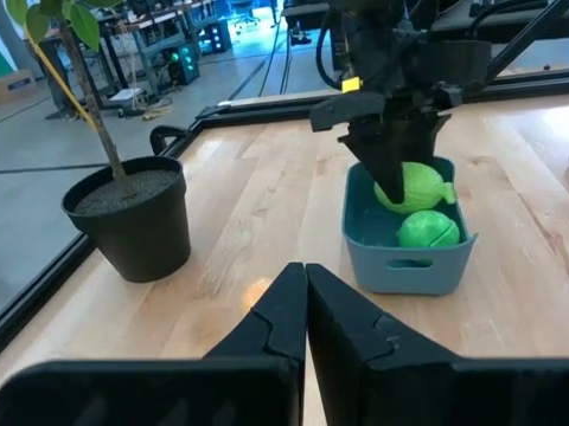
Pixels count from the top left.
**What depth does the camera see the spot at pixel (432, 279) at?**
303 mm

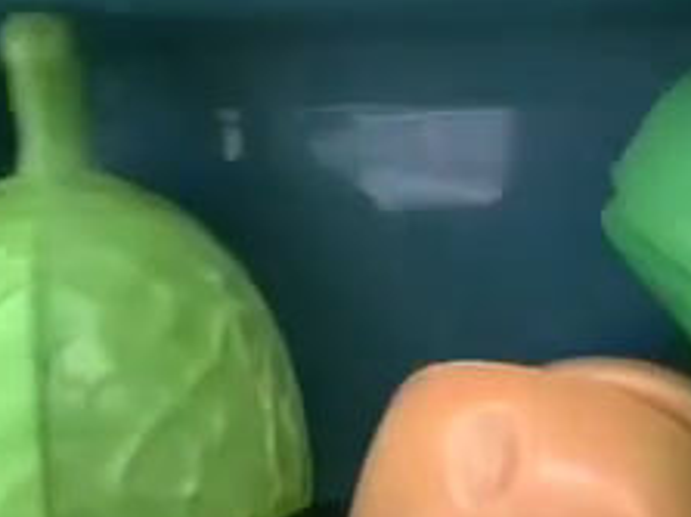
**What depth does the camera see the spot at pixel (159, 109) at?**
145 mm

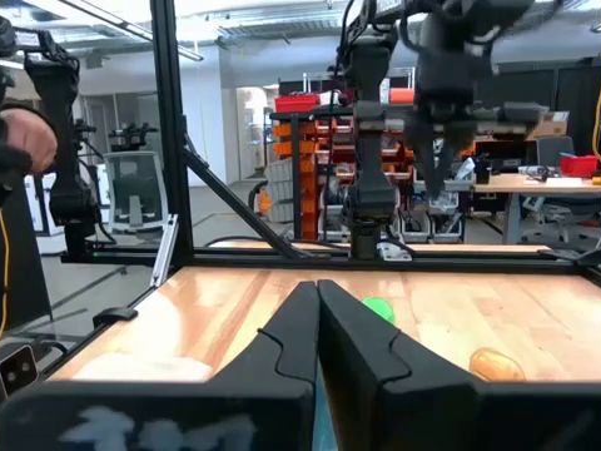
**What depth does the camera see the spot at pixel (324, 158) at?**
2583 mm

